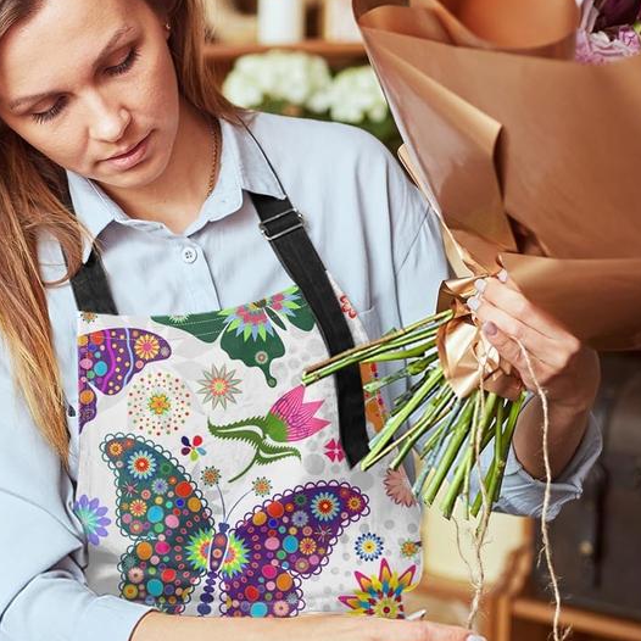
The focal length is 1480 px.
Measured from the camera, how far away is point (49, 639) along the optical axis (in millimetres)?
1410

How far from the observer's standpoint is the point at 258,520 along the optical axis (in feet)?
4.99

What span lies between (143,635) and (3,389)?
30 centimetres

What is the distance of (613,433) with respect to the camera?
8.25 feet

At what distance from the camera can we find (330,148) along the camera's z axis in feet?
5.31

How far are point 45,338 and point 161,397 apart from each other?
0.13 m

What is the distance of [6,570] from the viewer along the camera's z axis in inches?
57.0

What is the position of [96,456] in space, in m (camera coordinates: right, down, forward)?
(-0.23, 0.14, 1.52)

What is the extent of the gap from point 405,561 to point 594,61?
667mm

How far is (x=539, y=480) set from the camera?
142 centimetres

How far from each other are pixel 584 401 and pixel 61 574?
1.80 feet

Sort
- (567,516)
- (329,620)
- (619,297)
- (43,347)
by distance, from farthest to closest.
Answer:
1. (567,516)
2. (43,347)
3. (329,620)
4. (619,297)

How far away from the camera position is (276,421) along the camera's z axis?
5.10 feet

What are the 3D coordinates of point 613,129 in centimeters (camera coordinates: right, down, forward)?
(19, -12, 97)

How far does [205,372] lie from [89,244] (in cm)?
18

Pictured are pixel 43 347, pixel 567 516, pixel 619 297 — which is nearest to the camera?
pixel 619 297

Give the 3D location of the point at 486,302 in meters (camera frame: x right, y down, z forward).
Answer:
(0.13, -0.01, 1.18)

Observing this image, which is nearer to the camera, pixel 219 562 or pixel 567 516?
pixel 219 562

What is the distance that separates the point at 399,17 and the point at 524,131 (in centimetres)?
12

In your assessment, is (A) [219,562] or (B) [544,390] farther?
(A) [219,562]

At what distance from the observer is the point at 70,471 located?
1.55 meters

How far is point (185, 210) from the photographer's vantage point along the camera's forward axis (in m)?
1.59
